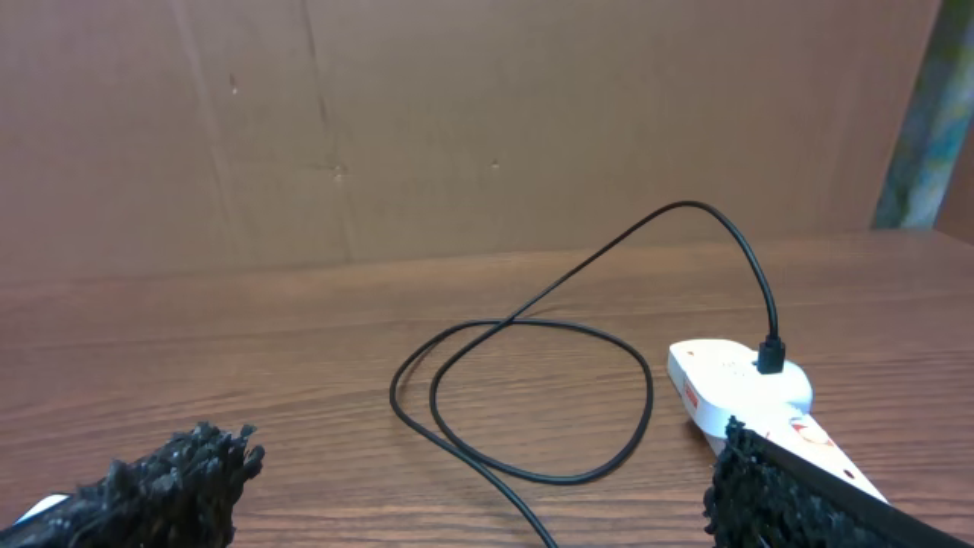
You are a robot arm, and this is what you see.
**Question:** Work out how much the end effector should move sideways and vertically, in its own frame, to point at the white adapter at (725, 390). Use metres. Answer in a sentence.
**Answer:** The in-plane displacement from the gripper axis to the white adapter at (725, 390) amounts to 0.145 m right and 0.116 m down.

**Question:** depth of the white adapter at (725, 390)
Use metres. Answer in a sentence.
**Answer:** The white adapter at (725, 390) sits about 0.295 m away.

